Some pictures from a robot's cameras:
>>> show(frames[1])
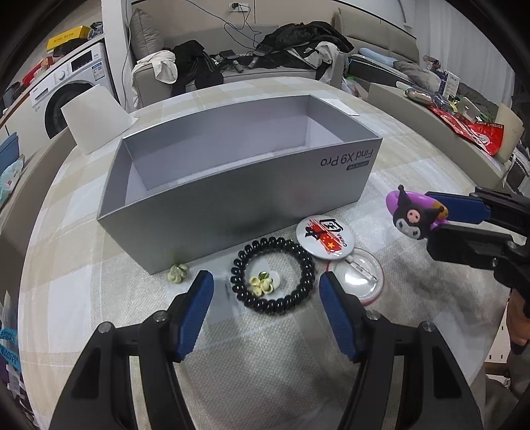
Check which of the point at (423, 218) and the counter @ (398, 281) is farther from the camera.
counter @ (398, 281)
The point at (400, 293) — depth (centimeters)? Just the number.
11.3
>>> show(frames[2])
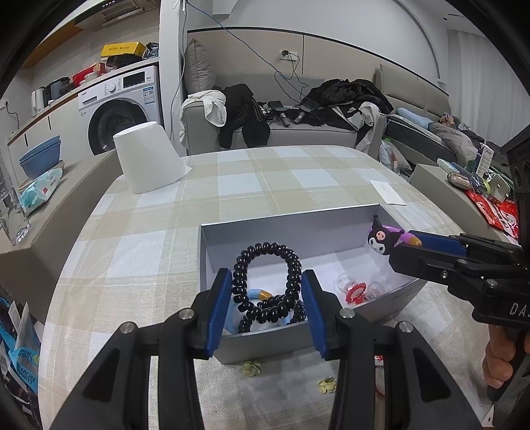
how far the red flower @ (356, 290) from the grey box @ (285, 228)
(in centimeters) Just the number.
8.6
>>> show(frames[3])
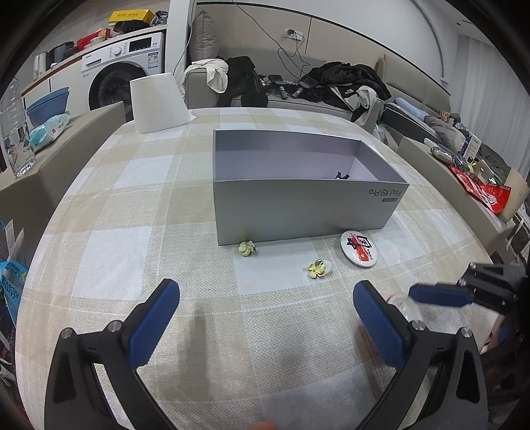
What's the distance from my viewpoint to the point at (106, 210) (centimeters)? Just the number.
17.4
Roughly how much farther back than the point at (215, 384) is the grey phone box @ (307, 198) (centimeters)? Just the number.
5.7
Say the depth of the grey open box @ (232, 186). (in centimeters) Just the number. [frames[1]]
9.9
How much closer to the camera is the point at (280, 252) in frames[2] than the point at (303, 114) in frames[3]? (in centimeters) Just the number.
36.7
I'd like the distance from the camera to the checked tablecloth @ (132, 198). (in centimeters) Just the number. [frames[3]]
19.4
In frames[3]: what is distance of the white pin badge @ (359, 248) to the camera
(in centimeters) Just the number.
17.2
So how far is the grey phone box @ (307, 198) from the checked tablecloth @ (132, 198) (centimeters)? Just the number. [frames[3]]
18.7
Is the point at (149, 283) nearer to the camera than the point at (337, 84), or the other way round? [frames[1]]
point at (149, 283)
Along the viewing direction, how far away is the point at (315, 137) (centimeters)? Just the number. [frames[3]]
21.2
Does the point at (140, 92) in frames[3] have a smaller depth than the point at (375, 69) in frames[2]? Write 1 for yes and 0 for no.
1
